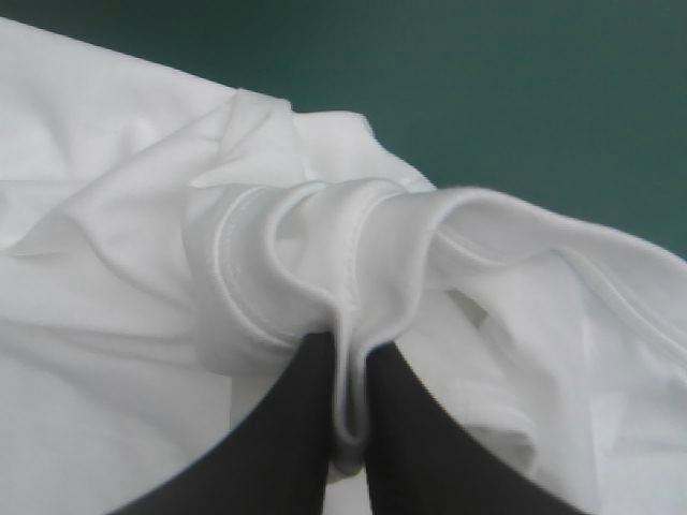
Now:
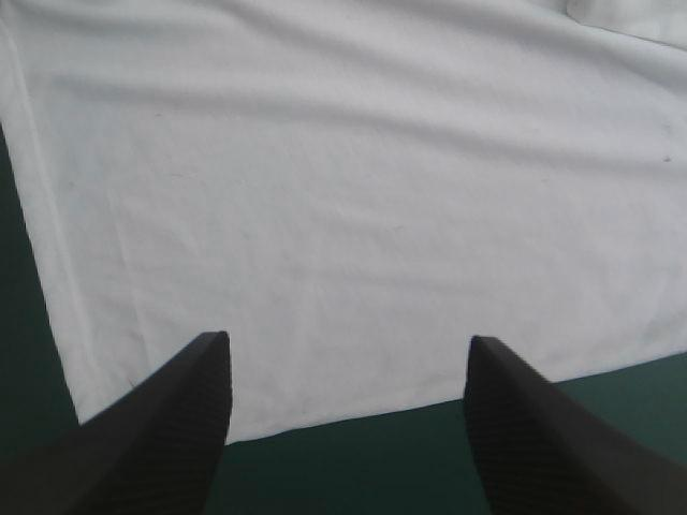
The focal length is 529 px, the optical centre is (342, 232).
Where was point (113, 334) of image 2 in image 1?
out of view
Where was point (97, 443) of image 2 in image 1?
on the gripper
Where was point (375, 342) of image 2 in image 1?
out of view
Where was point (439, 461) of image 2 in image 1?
out of view
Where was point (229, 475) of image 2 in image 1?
out of view
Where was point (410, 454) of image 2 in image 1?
out of view
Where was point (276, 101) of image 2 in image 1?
out of view
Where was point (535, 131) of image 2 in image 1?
out of view
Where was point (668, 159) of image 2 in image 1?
out of view
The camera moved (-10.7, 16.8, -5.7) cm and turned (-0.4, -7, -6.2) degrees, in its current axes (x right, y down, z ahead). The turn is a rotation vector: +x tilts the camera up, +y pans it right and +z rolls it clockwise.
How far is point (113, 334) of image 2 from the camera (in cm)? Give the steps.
Same point in image 1: out of view, so can't triangulate
Estimated depth ~ 30.7 cm
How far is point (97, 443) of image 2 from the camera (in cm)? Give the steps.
Same point in image 1: it moves with the camera, so can't triangulate
Estimated depth ~ 7.5 cm
